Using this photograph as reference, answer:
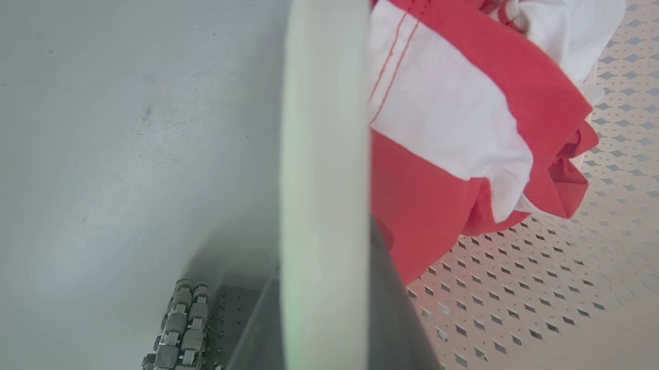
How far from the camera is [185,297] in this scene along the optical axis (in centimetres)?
40.2

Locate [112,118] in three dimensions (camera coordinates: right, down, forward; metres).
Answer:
(-0.244, -0.075, 0.346)

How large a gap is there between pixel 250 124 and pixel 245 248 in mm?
175

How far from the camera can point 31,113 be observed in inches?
12.92

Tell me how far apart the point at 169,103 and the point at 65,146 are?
0.408 ft

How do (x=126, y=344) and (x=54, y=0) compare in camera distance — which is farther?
(x=126, y=344)

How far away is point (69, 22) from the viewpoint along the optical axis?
0.31m

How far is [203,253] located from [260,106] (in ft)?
0.71

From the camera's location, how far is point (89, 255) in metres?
0.39

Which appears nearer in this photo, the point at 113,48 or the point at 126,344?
the point at 113,48

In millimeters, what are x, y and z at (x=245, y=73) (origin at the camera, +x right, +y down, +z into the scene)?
(-98, -130, 359)

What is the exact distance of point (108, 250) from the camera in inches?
15.60

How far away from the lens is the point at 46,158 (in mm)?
346

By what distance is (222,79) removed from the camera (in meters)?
0.36

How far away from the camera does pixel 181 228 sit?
407mm

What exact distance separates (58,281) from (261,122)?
1.100ft

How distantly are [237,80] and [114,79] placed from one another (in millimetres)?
129

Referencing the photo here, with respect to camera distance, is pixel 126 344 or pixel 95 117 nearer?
pixel 95 117

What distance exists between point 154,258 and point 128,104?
201 mm

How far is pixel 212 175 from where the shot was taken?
39.2cm

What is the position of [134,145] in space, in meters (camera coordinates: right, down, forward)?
(-0.227, -0.047, 0.361)
